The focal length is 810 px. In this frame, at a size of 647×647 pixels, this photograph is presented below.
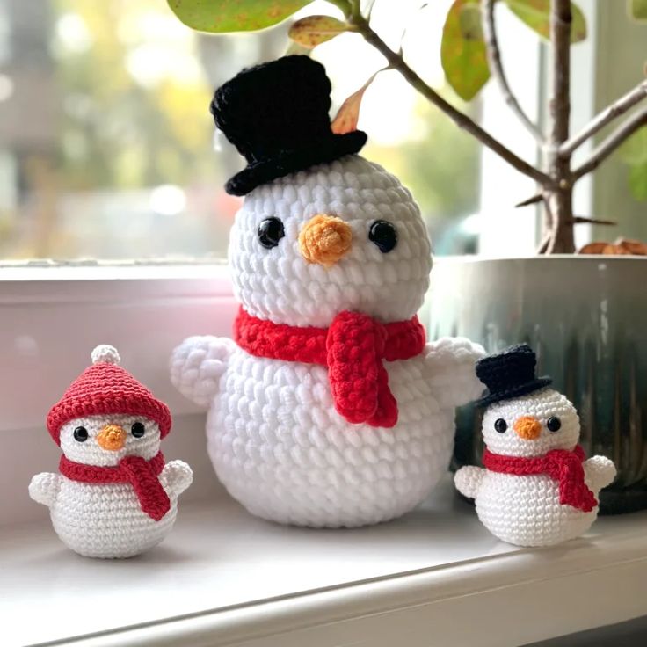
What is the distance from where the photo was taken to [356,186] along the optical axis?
1.75 feet

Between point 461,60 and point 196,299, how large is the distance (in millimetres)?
332

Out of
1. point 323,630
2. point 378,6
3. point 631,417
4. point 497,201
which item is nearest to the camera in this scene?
point 323,630

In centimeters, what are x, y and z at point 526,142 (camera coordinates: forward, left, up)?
(91, -23, 20)

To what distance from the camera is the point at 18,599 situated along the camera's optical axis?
1.48 ft

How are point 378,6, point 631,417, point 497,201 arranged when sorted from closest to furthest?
1. point 631,417
2. point 378,6
3. point 497,201

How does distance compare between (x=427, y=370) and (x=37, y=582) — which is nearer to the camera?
(x=37, y=582)

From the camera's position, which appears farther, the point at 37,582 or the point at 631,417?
the point at 631,417

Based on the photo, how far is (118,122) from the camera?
922 millimetres

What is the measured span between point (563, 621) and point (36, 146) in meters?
0.69

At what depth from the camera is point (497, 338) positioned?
1.97ft

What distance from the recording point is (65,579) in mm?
479

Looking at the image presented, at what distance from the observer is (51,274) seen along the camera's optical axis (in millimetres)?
640

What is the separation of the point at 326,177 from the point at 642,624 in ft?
1.46

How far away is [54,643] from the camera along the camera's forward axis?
0.40 m

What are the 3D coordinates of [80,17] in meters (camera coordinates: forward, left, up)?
(0.81, 0.24, 0.31)

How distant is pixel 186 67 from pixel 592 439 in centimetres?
58

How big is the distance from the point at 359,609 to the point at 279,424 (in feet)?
0.43

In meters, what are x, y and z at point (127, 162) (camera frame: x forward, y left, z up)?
(0.93, 0.23, 0.19)

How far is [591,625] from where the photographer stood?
0.53m

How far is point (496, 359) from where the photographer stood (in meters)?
0.51

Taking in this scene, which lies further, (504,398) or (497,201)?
(497,201)

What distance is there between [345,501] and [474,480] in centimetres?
9
